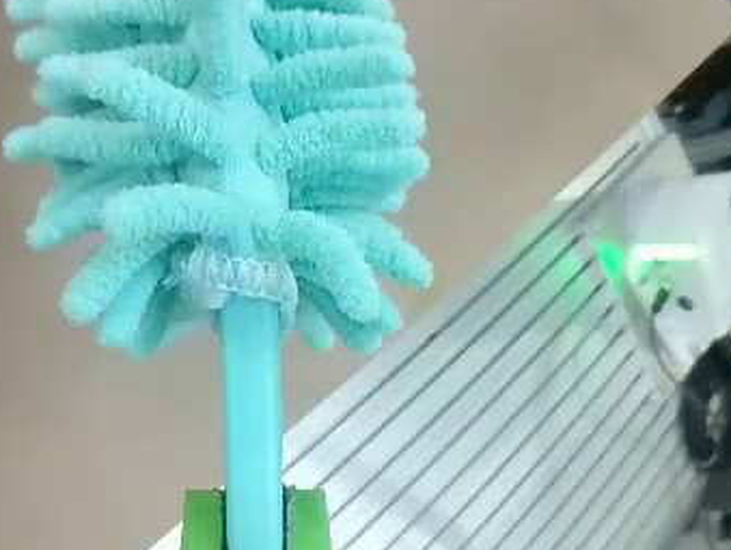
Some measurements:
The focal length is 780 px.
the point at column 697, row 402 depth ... 0.901 m
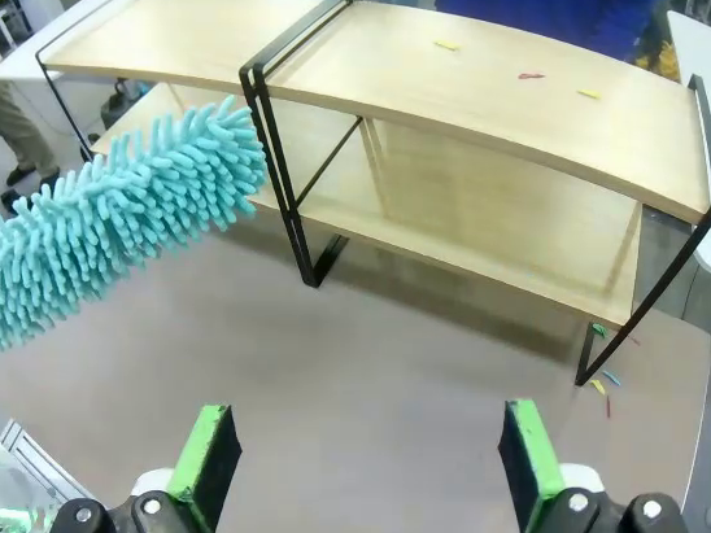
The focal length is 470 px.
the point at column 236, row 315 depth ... 0.669 m
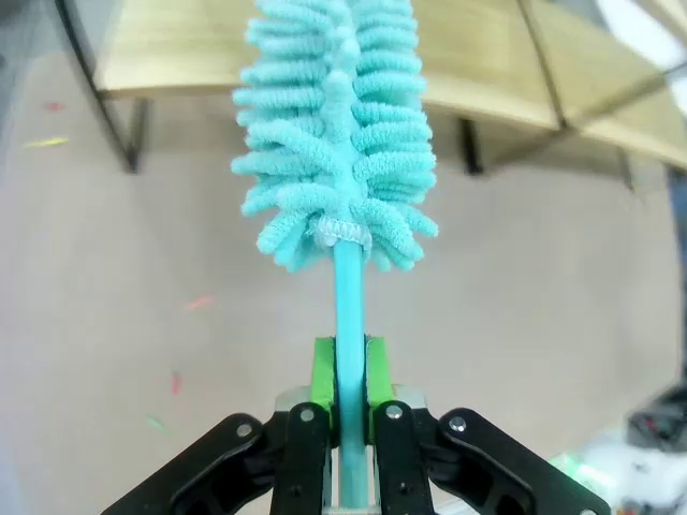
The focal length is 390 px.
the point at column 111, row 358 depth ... 0.334 m
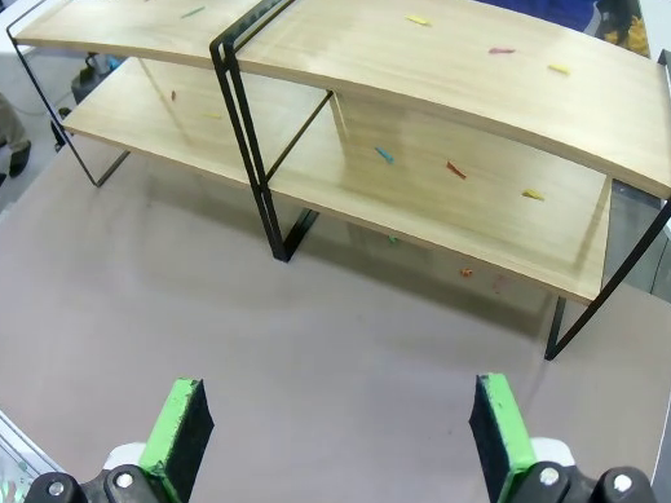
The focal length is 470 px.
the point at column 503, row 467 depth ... 0.097 m
